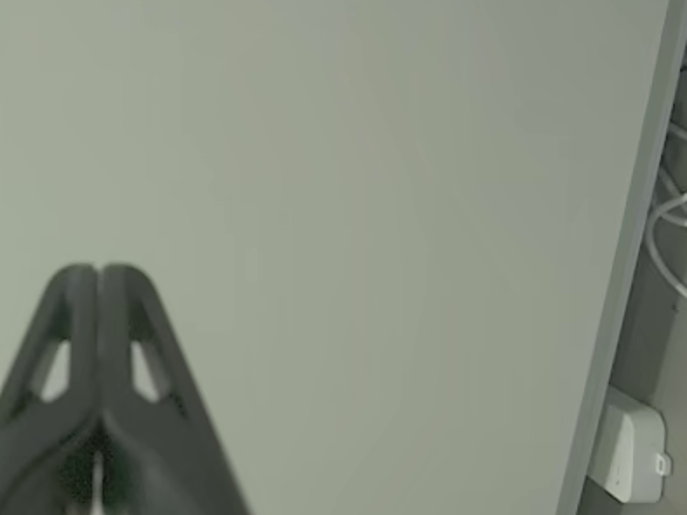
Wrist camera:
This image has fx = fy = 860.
Looking through the camera, point (x=581, y=354) is about 85.7 cm away.
Out of point (x=6, y=51) and point (x=420, y=108), the one further from the camera is point (x=420, y=108).
Point (x=26, y=286) appears at a camera distance of 68.8 cm.
